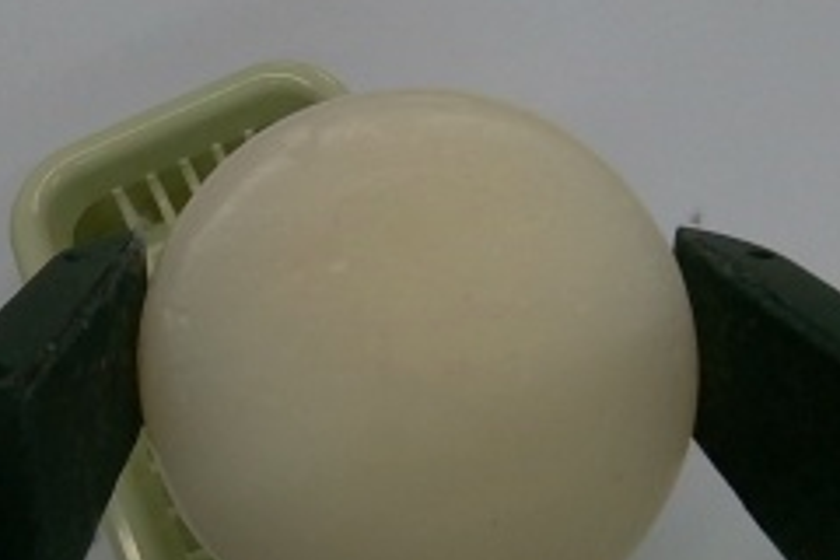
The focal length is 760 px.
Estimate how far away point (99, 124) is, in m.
0.216
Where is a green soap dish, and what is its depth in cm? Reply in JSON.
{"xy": [113, 183], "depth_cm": 18.1}
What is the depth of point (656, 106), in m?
0.209
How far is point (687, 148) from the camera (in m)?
0.203
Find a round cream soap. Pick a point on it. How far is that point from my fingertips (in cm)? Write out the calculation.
Where the fingertips would meet: pixel (394, 285), depth ≈ 11.4 cm
Round cream soap: pixel (418, 341), depth ≈ 7.9 cm
Forward = object depth − fingertip depth = 7.9 − 11.4 = -3.5 cm
Right of the fingertips ≈ 0.0 cm
Down from the fingertips ≈ 0.4 cm
Straight-line distance = √(forward² + right² + down²) = √((-3.5)² + 0.0² + 0.4²) = 3.5 cm
